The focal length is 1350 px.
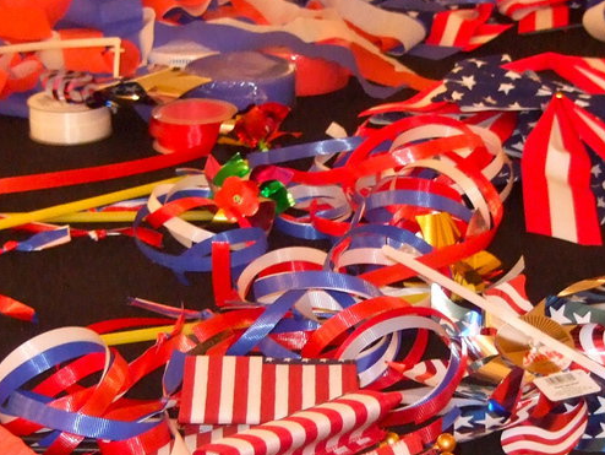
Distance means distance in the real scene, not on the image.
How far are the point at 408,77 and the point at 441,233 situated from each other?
20.8 inches

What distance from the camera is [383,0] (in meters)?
2.04

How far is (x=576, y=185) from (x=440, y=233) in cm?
19

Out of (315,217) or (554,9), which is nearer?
(315,217)

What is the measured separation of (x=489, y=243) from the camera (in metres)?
1.33

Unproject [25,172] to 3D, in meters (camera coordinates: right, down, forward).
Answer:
(-0.31, -0.06, 1.56)

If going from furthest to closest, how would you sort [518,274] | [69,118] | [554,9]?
[554,9]
[69,118]
[518,274]

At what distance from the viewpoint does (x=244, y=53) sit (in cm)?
180

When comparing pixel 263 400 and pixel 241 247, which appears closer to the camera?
pixel 263 400

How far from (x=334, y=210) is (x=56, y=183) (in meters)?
0.32

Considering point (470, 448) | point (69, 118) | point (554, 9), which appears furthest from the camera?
point (554, 9)

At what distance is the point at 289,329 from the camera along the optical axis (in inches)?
46.0

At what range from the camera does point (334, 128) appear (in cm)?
157

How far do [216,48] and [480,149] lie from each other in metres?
0.54

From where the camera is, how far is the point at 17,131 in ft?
5.56

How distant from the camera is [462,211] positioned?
4.30 ft

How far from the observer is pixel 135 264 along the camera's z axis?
52.3 inches

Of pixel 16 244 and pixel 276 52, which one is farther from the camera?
pixel 276 52

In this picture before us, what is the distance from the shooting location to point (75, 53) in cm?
182

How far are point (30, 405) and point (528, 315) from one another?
0.40m

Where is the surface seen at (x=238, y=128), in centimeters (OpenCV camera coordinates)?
(-7, -12, 159)

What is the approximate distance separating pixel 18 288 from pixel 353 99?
630mm

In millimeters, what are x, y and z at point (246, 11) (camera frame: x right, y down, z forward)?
(-79, -309, 1957)
